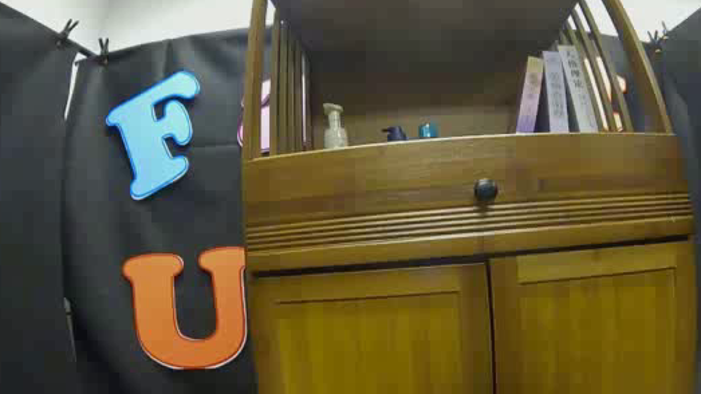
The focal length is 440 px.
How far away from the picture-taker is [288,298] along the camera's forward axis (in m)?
0.46

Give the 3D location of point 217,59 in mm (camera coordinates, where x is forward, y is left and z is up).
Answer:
(1067, 356, 428)

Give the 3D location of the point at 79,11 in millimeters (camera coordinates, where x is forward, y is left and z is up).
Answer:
(1327, 1093, 903)

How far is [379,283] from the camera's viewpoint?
451mm

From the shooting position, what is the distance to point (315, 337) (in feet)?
1.46

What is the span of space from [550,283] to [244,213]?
0.36 m

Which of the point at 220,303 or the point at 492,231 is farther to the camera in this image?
the point at 220,303

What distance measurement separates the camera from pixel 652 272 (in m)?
0.41

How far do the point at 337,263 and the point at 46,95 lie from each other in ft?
3.26

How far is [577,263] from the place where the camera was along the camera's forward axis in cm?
42.9

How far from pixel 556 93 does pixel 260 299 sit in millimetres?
617

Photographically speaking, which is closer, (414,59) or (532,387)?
(532,387)

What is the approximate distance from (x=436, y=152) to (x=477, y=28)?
455mm

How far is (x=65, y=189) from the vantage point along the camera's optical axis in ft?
3.11

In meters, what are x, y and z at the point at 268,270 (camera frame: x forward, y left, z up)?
(0.468, 0.093, -0.091)

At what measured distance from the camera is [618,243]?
0.43 m

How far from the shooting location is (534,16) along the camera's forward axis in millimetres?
709

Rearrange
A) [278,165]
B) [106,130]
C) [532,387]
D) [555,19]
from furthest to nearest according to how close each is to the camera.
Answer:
1. [106,130]
2. [555,19]
3. [278,165]
4. [532,387]

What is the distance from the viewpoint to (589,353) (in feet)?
1.33

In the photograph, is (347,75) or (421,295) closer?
(421,295)

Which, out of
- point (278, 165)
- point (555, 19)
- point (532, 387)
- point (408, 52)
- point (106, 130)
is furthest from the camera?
point (106, 130)

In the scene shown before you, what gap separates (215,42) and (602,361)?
1.19 m

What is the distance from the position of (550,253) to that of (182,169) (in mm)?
844
